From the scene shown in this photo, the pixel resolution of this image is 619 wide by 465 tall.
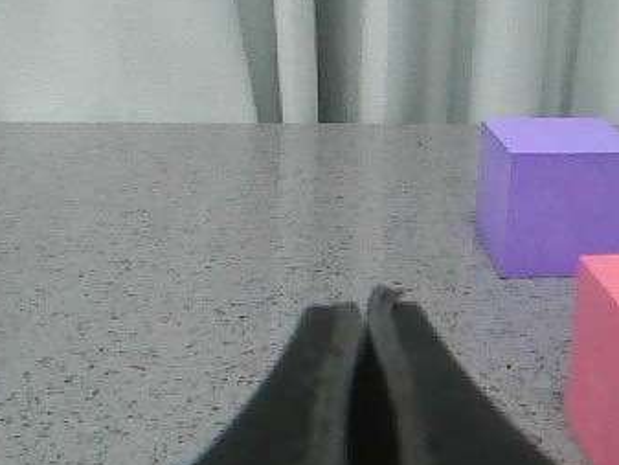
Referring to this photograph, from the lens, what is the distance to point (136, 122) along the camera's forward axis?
66.3cm

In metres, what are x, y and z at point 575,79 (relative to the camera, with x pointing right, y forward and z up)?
(0.210, 0.693, 0.120)

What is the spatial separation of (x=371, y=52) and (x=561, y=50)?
153mm

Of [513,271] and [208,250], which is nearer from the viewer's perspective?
[513,271]

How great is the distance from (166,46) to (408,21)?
177 millimetres

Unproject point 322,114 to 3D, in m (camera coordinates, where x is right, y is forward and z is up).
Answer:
(0.010, 0.685, 0.090)

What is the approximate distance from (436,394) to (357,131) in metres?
0.553

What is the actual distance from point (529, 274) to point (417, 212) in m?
0.094

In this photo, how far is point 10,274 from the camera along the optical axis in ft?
1.362

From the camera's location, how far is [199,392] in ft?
1.057

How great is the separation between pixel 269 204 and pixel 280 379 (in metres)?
0.403

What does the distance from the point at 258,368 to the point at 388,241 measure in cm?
13.2

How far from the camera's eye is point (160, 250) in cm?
43.9

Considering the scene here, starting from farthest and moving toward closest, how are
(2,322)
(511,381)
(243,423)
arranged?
1. (2,322)
2. (511,381)
3. (243,423)

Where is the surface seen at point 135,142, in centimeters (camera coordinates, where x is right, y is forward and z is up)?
(-11.7, 61.2, 6.1)

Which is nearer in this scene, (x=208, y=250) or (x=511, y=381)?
(x=511, y=381)

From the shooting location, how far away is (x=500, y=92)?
2.173ft

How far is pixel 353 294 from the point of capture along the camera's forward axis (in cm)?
39.4

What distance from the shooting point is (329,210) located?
0.489 m

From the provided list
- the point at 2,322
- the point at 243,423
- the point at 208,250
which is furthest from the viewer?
the point at 208,250

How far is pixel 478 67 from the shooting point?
0.665 metres

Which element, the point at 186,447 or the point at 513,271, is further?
the point at 513,271

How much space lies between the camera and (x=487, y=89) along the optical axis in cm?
66.5
